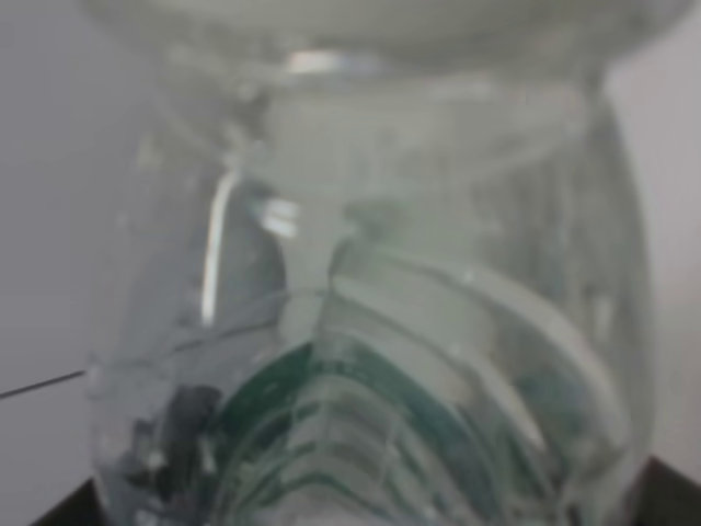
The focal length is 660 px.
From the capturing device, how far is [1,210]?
275 millimetres

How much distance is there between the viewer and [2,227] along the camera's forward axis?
27.6cm
